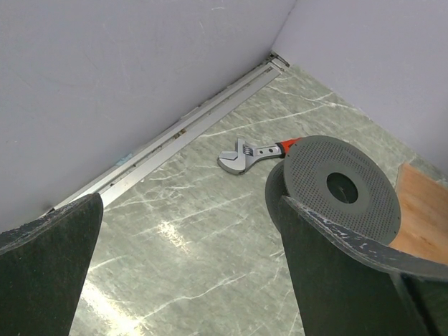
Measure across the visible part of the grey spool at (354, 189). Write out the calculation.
Physical span ≈ 19.7 cm
Edges: (286, 155), (400, 212)
Span in pixels = √((400 − 286)² + (212 − 155)²) = 127 px
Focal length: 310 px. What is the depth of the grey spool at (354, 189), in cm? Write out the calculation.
Depth = focal length × physical span ÷ span in pixels = 310 × 19.7 ÷ 127 = 48.1 cm
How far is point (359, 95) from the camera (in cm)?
69.6
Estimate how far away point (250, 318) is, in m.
0.394
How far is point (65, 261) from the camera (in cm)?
11.0
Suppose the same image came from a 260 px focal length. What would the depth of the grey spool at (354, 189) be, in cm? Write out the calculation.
Depth = focal length × physical span ÷ span in pixels = 260 × 19.7 ÷ 127 = 40.3 cm
